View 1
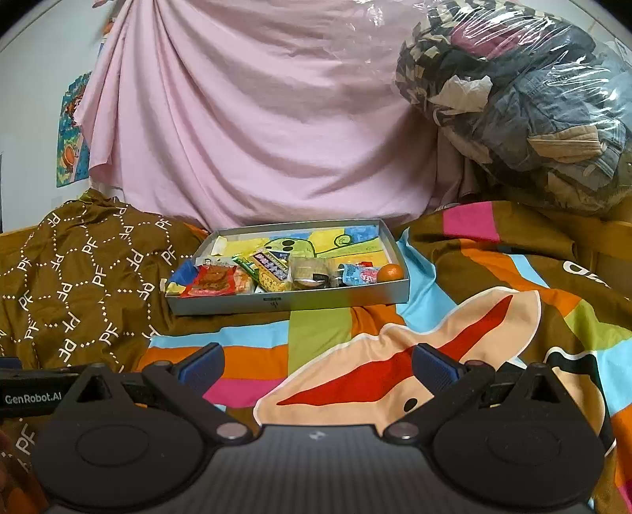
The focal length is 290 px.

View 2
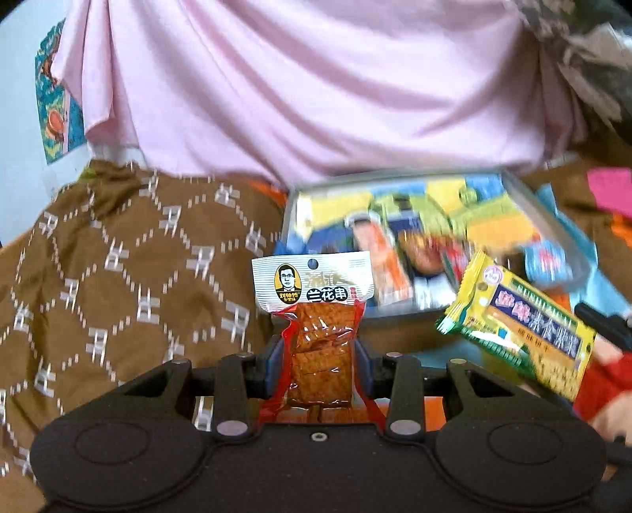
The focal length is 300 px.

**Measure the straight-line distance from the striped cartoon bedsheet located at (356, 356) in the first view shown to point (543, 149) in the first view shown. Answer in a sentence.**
The 3D distance between the striped cartoon bedsheet located at (356, 356) in the first view shown and point (543, 149) in the first view shown comes to 40.2 cm.

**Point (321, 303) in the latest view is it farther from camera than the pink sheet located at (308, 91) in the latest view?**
Nope.

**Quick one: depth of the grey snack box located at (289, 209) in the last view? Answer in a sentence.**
The picture puts the grey snack box located at (289, 209) in the last view at a depth of 40.9 cm.

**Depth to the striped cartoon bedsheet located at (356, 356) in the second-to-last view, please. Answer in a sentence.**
The camera depth at the striped cartoon bedsheet located at (356, 356) in the second-to-last view is 32.2 cm.

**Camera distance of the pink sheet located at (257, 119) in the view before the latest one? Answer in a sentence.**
The distance between the lens and the pink sheet located at (257, 119) in the view before the latest one is 58.5 cm.

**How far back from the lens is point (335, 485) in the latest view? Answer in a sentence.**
Seen from the camera, point (335, 485) in the latest view lies at a depth of 4.4 cm.

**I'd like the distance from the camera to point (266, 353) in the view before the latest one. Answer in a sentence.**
The estimated depth of point (266, 353) in the view before the latest one from the camera is 33.1 cm.

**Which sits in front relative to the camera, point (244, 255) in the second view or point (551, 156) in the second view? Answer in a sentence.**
The nearer to the camera, of point (244, 255) in the second view and point (551, 156) in the second view, is point (244, 255) in the second view.

